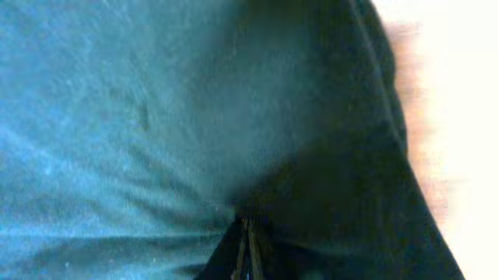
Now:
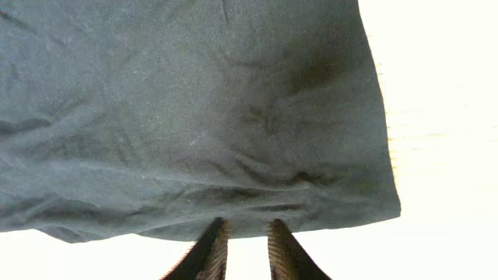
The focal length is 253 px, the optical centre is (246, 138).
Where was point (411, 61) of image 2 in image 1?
[451, 215]
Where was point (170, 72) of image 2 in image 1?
[75, 160]
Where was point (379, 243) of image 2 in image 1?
out of view
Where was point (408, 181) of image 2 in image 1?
out of view
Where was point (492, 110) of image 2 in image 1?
out of view
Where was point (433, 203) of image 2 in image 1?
out of view
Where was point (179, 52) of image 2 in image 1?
[86, 136]
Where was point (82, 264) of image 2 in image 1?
out of view
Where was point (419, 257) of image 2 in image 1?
out of view
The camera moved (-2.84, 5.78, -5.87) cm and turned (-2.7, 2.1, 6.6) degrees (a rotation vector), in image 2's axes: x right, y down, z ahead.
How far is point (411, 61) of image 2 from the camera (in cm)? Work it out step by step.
Same point in image 1: (451, 215)
Lens distortion: small
Without the rotation = (451, 215) rotated by (2.7, -2.1, -6.6) degrees = (440, 178)
Shift in y = 178 - 61 = 117 px
Pixels from centre = 178 - 138 = 40 px
Depth = (focal length * move down - pixels from centre * move ahead) / shift = (253 * 5.78 - 40 * (-5.87)) / 117 = (1462.34 - (-234.8)) / 117 = 1697.14 / 117 = 14.5 cm
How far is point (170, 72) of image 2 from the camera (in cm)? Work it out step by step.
Same point in image 1: (75, 160)
Lens distortion: small
Without the rotation = (75, 160) rotated by (2.7, -2.1, -6.6) degrees = (65, 169)
Shift in x = 65 - 170 = -105 px
Pixels from centre = 65 - 246 = -181 px
Depth = (focal length * move right - pixels from centre * move ahead) / shift = (253 * (-2.84) - (-181) * (-5.87)) / (-105) = (-718.52 - 1062.47) / (-105) = -1780.99 / (-105) = 17.0 cm
